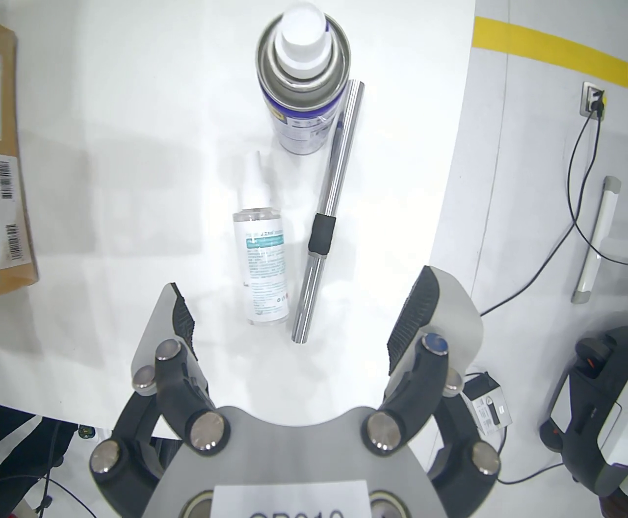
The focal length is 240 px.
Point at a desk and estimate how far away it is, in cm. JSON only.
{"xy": [123, 122], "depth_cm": 19.7}
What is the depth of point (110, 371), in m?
0.256
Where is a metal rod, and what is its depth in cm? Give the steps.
Position in the image: (324, 221)
Edge pixels: (297, 343), (356, 81)
Span in pixels = sqrt((356 - 297)**2 + (343 - 81)**2) = 269 px
Actual span ~ 23.4 cm
Depth = focal length * actual span / span in pixels = 240 * 23.4 / 269 = 20.9 cm
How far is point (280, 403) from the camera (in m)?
0.266
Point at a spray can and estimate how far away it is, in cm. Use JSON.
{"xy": [304, 83], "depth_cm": 10.7}
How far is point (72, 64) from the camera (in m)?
0.183
